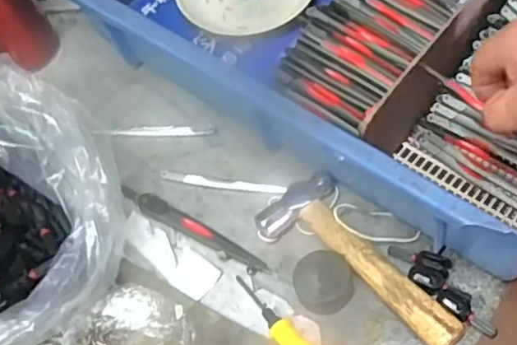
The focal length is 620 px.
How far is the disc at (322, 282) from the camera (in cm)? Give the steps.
Edges: (322, 249), (322, 316)
True size: about 4.4 cm
Size in pixels = 316 - 249 = 67 px
Depth = focal length * true size / size in pixels = 620 * 4.4 / 67 = 40.7 cm
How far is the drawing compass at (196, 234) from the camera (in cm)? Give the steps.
Edges: (121, 188), (265, 273)
True size: about 11.8 cm
Size in pixels = sqrt((265 - 121)^2 + (273 - 188)^2) = 167 px
Depth = focal length * true size / size in pixels = 620 * 11.8 / 167 = 43.8 cm
